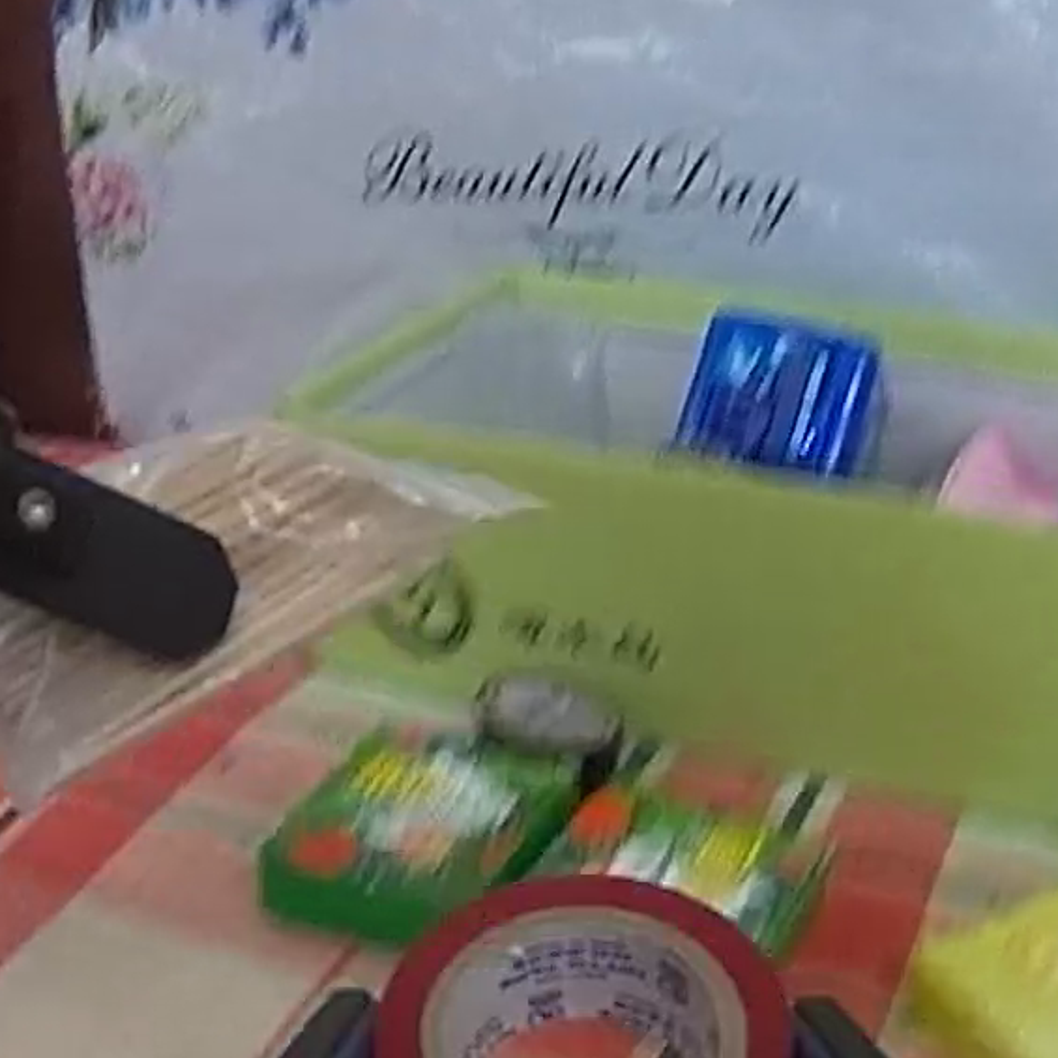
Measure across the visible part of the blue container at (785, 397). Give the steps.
Actual span ≈ 6.2 cm
Opposite edges: (691, 373), (880, 420)
Span in pixels = √((880 − 691)² + (420 − 373)²) = 195 px
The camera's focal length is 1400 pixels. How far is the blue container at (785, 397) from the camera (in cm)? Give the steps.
Distance from the camera = focal length × actual span ÷ span in pixels = 1400 × 6.2 ÷ 195 = 44.5 cm
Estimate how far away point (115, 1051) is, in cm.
30.0
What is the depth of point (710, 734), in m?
0.387
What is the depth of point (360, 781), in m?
0.354
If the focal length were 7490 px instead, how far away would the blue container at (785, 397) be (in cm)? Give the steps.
Distance from the camera = focal length × actual span ÷ span in pixels = 7490 × 6.2 ÷ 195 = 238.1 cm
